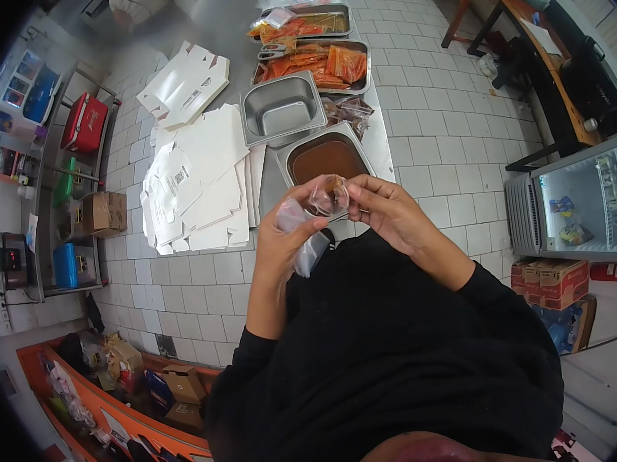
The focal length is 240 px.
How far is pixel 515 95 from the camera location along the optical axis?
121.5cm

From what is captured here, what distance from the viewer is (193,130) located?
571mm

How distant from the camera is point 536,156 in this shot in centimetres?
115.5

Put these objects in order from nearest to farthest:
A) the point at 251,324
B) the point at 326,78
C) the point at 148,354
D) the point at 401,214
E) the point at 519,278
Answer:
the point at 401,214 → the point at 251,324 → the point at 326,78 → the point at 519,278 → the point at 148,354

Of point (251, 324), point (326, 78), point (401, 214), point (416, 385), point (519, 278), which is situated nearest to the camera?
point (416, 385)

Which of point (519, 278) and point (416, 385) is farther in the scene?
point (519, 278)

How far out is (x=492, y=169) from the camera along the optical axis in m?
1.264

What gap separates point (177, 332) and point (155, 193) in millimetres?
1404

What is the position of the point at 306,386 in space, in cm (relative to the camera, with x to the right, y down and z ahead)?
(-0.5, 13.5, 17.3)

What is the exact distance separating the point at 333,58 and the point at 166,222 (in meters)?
0.606

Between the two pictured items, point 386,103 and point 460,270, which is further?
point 386,103

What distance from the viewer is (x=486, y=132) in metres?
1.274

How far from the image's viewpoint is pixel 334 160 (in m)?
0.492

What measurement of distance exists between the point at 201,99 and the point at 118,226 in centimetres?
158.0

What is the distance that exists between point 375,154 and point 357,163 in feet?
0.356

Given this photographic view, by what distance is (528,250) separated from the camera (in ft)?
3.272

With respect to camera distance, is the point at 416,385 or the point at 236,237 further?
the point at 236,237

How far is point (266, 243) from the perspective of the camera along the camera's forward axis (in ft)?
0.954

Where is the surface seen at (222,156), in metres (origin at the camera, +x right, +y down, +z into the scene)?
(-0.215, -0.182, 0.539)

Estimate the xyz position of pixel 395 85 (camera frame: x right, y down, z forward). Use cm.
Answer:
(58.9, -102.3, 135.3)

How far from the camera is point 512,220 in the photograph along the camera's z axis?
1149 millimetres

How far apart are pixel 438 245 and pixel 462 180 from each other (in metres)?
1.362

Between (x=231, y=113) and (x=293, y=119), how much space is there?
6.66 inches
